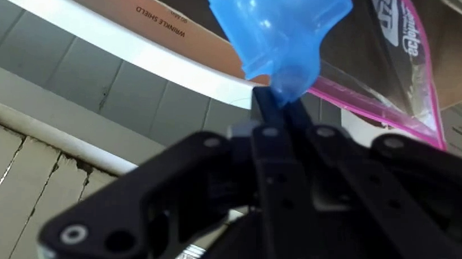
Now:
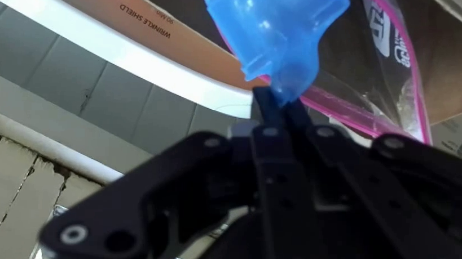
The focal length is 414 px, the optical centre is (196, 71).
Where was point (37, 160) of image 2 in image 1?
[61, 157]
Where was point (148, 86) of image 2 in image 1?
[162, 82]
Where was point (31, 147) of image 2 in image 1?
[54, 145]
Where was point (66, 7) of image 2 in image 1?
[85, 11]
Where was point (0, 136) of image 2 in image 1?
[25, 135]
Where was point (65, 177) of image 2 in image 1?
[88, 172]
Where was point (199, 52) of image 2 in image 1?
[212, 49]
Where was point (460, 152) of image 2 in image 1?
out of view
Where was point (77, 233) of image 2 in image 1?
on the gripper
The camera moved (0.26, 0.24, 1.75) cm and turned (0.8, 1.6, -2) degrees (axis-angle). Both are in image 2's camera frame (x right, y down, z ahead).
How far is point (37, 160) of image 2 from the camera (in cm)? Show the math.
Same point in image 1: (61, 157)
Lens distortion: small
Corrected for the turn = (61, 157) rotated by (-0.8, -1.6, 2) degrees = (45, 159)
Parallax in x = 45 - 37 = 8 px, too small to triangulate
Depth ≈ 53.0 cm
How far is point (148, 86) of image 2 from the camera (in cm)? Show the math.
Same point in image 1: (162, 82)
Lens distortion: small
Corrected for the turn = (162, 82) rotated by (-0.8, -1.6, 2) degrees = (150, 86)
Parallax in x = 150 - 148 = 2 px, too small to triangulate
Depth ≈ 68.3 cm
